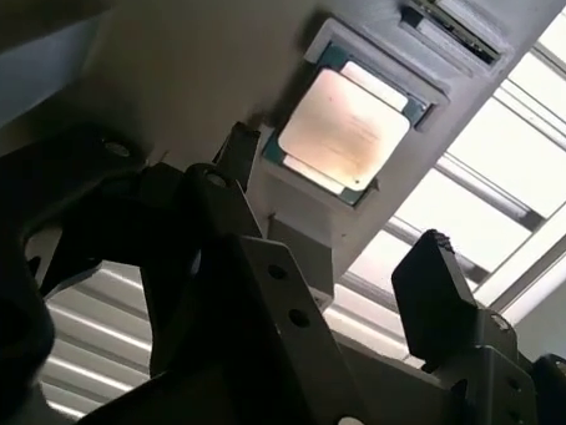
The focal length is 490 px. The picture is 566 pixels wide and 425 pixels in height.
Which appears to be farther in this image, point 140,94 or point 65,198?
point 140,94

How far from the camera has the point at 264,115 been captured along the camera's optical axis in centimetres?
20.6

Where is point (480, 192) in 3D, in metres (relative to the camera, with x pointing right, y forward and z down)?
(0.094, 0.229, -0.010)

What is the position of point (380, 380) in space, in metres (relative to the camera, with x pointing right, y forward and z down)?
(0.017, 0.082, 0.029)

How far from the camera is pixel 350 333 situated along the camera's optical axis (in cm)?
27.7

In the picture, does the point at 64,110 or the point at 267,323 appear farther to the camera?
the point at 64,110

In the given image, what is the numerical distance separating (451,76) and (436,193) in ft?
0.19

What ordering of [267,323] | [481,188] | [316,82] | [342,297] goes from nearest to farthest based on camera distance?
[267,323], [316,82], [481,188], [342,297]

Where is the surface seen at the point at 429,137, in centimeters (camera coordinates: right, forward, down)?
(6.2, 20.5, -3.2)

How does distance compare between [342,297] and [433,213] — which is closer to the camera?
[433,213]

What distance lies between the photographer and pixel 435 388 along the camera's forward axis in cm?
8.7

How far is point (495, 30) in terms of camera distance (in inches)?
6.46

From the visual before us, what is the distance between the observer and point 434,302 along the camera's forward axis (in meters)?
0.13

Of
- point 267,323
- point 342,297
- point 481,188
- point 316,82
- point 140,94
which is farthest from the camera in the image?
point 342,297

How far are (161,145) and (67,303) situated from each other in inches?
4.52

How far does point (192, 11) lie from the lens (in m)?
0.19

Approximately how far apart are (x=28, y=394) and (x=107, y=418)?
10mm

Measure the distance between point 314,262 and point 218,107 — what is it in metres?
0.08

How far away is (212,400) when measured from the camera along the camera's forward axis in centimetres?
7.0

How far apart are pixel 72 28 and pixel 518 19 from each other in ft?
0.52

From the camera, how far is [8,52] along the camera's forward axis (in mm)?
128

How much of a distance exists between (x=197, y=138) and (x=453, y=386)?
15.3 centimetres

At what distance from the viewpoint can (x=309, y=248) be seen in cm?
22.7
